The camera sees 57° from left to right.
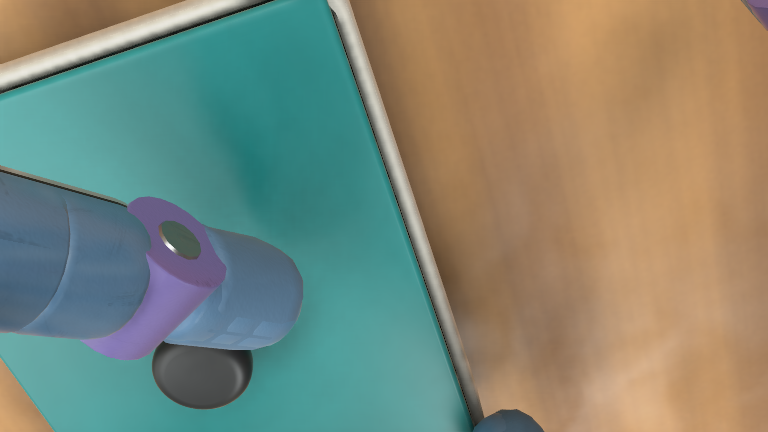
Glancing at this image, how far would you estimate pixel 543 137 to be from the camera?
184 millimetres

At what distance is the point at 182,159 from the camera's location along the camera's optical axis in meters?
0.150

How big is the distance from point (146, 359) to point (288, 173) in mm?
62

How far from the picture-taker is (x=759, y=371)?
0.738 ft

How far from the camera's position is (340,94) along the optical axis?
0.145 metres

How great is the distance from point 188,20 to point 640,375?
0.561 ft

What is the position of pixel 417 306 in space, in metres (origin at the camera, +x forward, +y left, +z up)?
(0.170, -0.008, -0.022)

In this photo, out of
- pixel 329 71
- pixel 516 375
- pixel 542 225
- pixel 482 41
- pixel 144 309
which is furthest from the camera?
pixel 516 375

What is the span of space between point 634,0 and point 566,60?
21mm

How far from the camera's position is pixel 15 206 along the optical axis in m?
0.090

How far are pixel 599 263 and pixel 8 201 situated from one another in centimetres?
15.8

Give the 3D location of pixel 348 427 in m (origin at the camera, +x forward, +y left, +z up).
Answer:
(0.187, 0.009, -0.056)

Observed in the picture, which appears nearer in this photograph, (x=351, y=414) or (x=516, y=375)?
(x=351, y=414)

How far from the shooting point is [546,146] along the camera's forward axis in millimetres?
185

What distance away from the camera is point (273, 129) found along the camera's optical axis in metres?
0.148

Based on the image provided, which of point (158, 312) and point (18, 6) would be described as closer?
point (158, 312)

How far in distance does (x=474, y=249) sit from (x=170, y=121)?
9.2cm

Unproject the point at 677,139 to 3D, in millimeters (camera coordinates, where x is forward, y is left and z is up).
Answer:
(186, -78, 20)

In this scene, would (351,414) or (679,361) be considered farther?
(679,361)

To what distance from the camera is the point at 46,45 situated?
16.6 centimetres

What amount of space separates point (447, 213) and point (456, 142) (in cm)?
2.1

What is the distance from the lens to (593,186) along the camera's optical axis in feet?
0.627

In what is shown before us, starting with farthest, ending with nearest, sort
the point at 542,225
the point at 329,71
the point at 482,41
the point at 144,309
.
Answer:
1. the point at 542,225
2. the point at 482,41
3. the point at 329,71
4. the point at 144,309
